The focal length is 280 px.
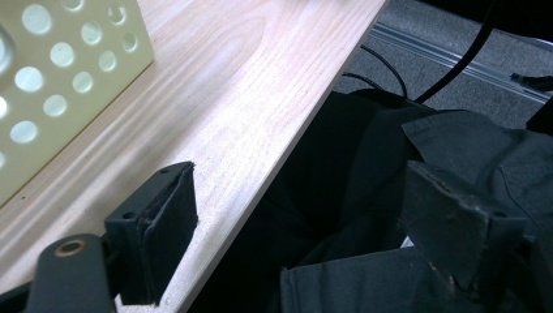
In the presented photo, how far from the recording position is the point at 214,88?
0.510 ft

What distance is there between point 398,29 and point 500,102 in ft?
1.478

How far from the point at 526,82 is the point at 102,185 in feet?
4.328

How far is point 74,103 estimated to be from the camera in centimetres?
12.5

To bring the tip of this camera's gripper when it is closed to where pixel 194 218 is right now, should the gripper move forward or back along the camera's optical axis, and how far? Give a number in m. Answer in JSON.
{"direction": "back", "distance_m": 0.019}

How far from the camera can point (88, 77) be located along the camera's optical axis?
125 millimetres

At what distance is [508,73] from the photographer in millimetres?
1029

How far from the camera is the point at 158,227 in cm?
6.8

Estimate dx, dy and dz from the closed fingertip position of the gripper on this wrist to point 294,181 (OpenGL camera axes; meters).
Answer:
(0.007, -0.017, -0.163)

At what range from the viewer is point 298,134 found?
0.148 meters

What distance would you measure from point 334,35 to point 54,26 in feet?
0.481

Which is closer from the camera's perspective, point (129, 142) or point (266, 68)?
point (129, 142)

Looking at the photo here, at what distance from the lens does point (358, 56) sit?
1.026 m

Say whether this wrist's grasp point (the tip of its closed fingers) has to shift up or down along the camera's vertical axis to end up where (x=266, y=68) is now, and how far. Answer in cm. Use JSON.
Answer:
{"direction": "up", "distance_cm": 5.9}

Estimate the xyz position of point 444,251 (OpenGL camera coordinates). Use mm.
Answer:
(44, -25, -74)

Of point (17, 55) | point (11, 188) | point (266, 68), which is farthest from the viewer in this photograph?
point (266, 68)

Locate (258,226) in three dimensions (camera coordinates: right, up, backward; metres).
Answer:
(-0.015, -0.058, -0.236)

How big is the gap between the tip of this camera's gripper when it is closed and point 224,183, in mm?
37

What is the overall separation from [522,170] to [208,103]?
0.247m

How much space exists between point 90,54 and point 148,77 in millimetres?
36

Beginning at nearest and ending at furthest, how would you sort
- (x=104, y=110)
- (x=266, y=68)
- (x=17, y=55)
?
(x=17, y=55), (x=104, y=110), (x=266, y=68)

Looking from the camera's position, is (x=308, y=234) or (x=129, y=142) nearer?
(x=129, y=142)

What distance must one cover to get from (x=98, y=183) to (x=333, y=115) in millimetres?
217

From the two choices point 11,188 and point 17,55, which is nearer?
point 17,55

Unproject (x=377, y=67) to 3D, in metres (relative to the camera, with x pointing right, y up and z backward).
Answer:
(0.360, 0.320, -1.008)

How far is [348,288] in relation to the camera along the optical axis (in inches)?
7.30

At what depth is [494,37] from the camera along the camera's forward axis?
1.123 metres
